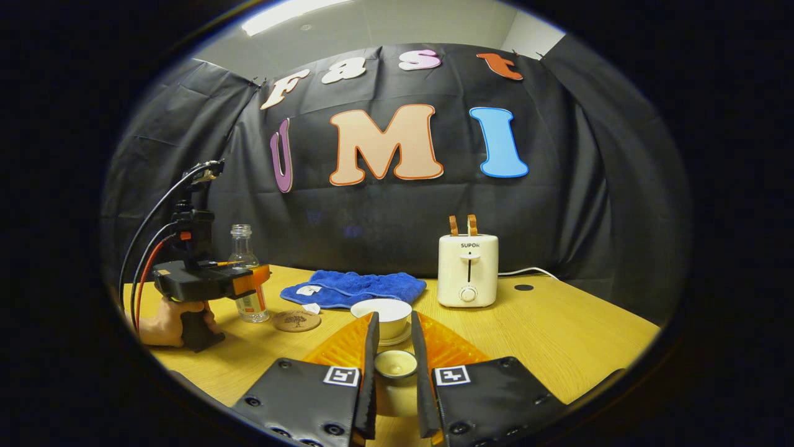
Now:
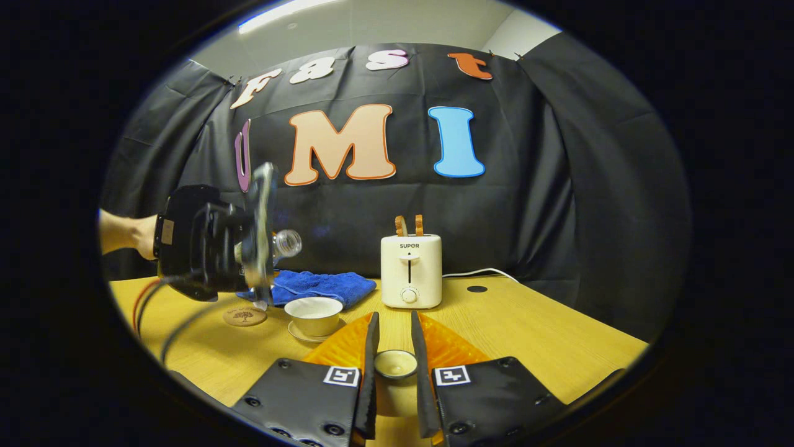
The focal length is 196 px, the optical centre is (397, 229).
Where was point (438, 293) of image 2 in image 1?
[494, 291]
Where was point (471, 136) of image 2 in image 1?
[513, 137]
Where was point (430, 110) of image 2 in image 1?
[471, 111]
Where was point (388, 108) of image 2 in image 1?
[430, 108]
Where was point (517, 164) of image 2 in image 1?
[557, 164]
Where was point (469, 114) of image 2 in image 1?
[509, 115]
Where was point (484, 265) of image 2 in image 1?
[529, 264]
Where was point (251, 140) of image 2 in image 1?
[291, 140]
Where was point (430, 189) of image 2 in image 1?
[477, 189]
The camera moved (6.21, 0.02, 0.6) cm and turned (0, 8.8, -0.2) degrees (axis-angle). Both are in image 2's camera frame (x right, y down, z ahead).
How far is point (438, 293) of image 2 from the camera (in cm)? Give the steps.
In image 1: (494, 291)
Lens distortion: too large to triangulate
Depth ≈ 38.4 cm
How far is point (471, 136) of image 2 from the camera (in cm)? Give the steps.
In image 1: (513, 137)
Lens distortion: too large to triangulate
Depth ≈ 57.1 cm
